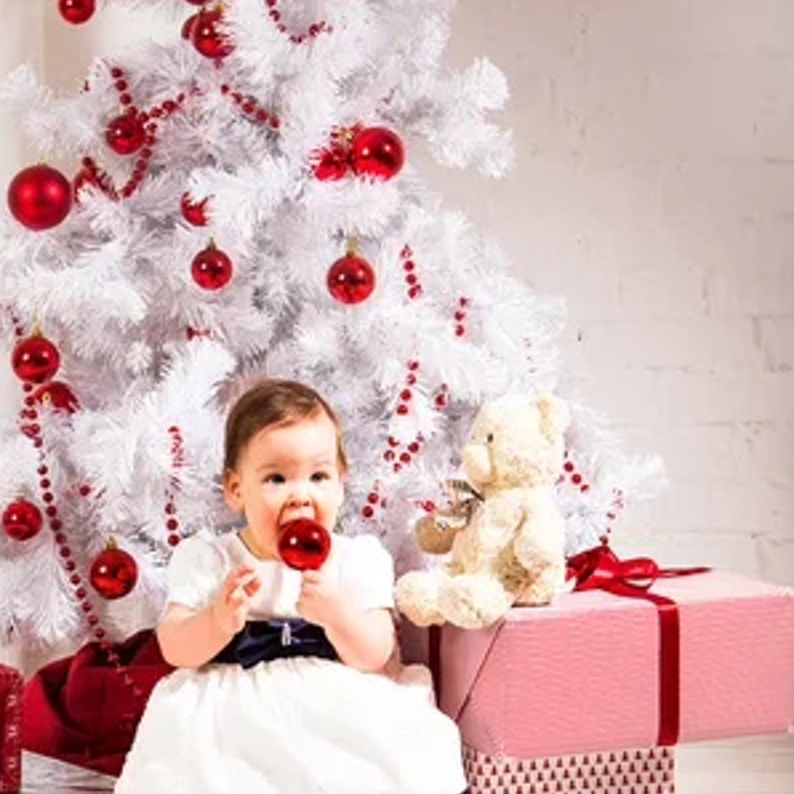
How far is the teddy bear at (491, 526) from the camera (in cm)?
223.2
